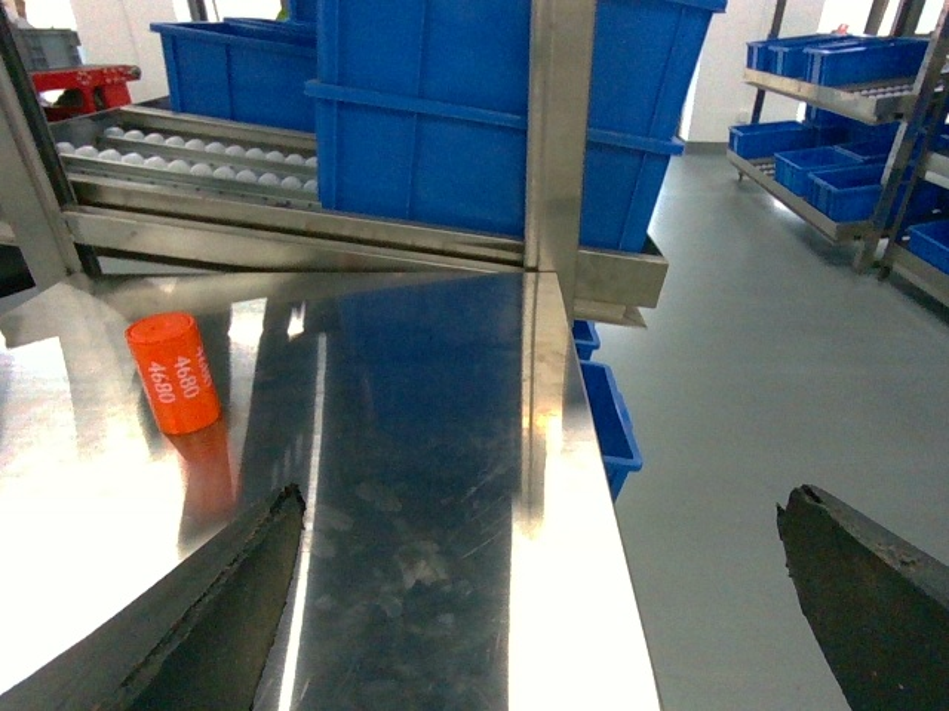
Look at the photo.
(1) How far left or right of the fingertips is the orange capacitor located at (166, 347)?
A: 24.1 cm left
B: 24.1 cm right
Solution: A
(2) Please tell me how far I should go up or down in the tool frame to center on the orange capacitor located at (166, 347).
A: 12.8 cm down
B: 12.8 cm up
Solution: A
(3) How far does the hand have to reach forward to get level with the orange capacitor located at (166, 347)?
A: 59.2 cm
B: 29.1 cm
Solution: B
